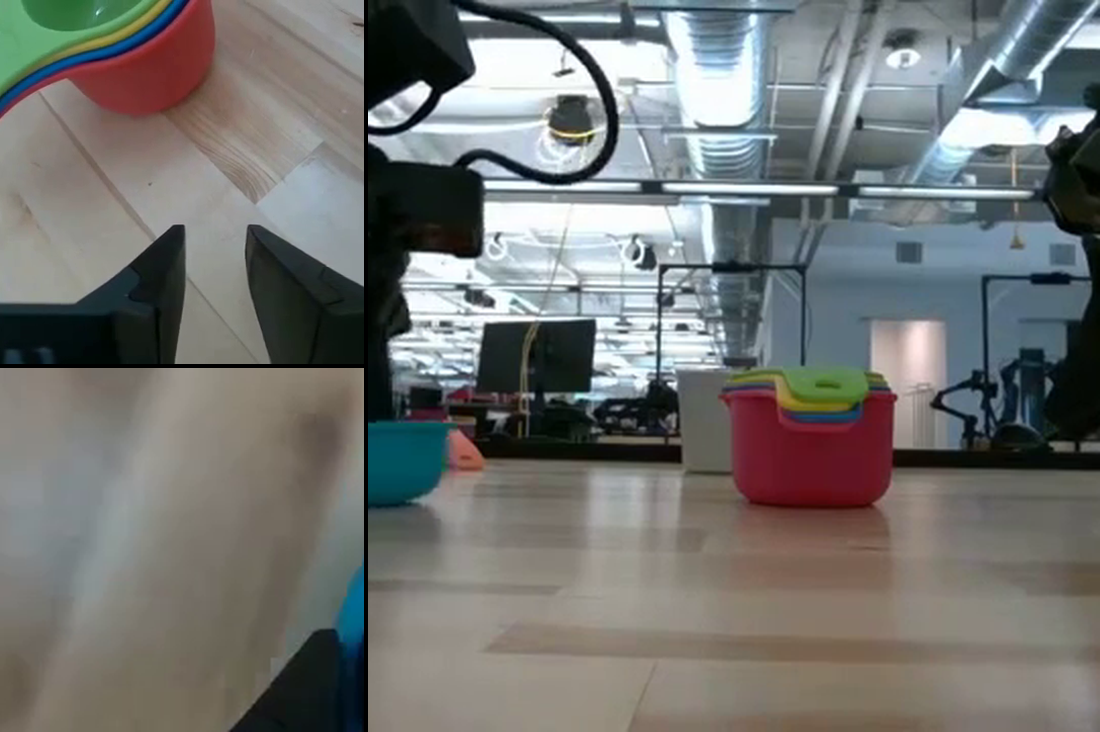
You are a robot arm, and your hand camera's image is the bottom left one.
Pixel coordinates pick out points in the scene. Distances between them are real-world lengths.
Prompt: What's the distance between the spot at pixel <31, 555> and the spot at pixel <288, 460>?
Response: ~58 millimetres

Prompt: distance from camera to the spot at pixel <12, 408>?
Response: ~137 millimetres

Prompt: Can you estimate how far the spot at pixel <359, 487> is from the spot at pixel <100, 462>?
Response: ~57 millimetres

